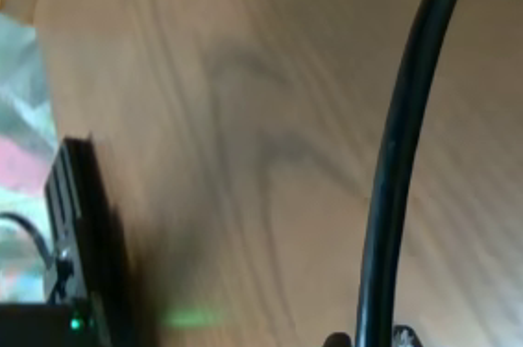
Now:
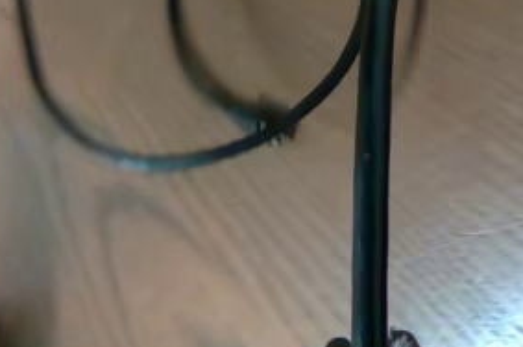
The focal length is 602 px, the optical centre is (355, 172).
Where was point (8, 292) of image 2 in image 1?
[148, 217]
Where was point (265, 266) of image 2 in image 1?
[457, 252]
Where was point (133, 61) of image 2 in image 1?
[322, 8]
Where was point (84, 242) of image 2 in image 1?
[239, 185]
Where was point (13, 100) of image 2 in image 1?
[178, 30]
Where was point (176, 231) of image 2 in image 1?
[350, 194]
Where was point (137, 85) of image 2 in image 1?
[323, 34]
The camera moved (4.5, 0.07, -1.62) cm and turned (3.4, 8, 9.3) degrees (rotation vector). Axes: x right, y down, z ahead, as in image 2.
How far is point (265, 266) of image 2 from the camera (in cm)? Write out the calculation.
In image 1: (457, 252)
Lens distortion: small
Without the rotation = (457, 252) rotated by (-3.4, -8, -9.3) degrees = (387, 276)
Shift in x = 387 - 265 = 122 px
Pixels from centre = 387 - 355 = 32 px
Depth = (focal length * move right - pixels from centre * move ahead) / shift = (602 * 4.5 - 32 * (-1.62)) / 122 = (2709 - (-51.84)) / 122 = 2760.84 / 122 = 22.6 cm
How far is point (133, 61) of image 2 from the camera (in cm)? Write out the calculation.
In image 1: (322, 8)
Lens distortion: small
Without the rotation = (322, 8) rotated by (-3.4, -8, -9.3) degrees = (214, 57)
Shift in x = 214 - 133 = 81 px
Pixels from centre = 214 - 355 = -141 px
Depth = (focal length * move right - pixels from centre * move ahead) / shift = (602 * 4.5 - (-141) * (-1.62)) / 81 = (2709 - 228.42) / 81 = 2480.58 / 81 = 30.6 cm
